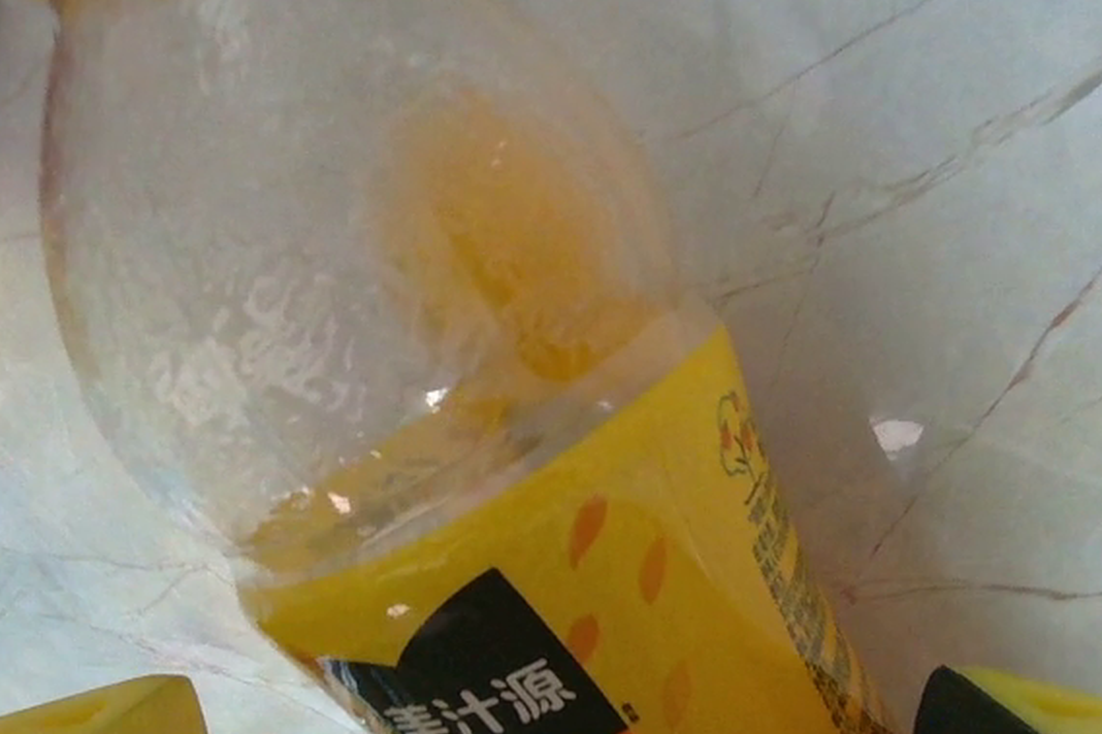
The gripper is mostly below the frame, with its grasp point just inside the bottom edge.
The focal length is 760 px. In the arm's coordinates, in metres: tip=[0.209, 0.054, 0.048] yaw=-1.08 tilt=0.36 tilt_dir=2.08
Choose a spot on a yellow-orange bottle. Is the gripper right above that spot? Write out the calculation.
Yellow-orange bottle: pixel (383, 329)
Going straight down, the gripper lands at: (560, 711)
Gap right in the image: about -0.039 m
Gap up in the image: about 0.035 m
Image right, in the arm's axes = (cos(yaw), sin(yaw)) = (cos(-1.08), sin(-1.08)) = (0.471, -0.882)
Image up, in the arm's axes = (-sin(yaw), cos(yaw)) = (0.882, 0.471)
Move = gap right * image right + gap up * image up = -0.039 * (0.471, -0.882) + 0.035 * (0.882, 0.471) = (0.013, 0.051) m
Goal = tip + move = (0.209, 0.054) + (0.013, 0.051) = (0.222, 0.105) m
Length of the move = sqrt(0.013^2 + 0.051^2) = 0.053 m
Lined up (within 0.02 m)? 0.053 >= 0.02, so no
